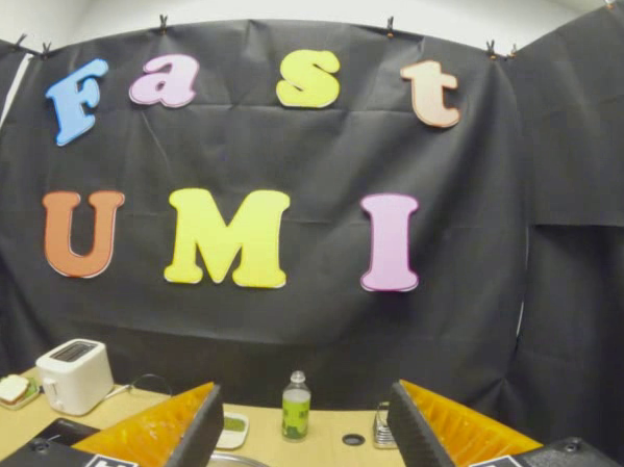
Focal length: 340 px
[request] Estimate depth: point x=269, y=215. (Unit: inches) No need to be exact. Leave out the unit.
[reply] 37
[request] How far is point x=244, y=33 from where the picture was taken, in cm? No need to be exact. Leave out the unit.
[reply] 98
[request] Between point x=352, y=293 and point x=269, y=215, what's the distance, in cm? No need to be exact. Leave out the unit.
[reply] 34
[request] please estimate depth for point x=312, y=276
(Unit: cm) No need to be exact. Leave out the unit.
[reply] 92
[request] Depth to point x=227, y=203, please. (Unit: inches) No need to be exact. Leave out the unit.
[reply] 37
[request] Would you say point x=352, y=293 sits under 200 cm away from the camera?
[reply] yes
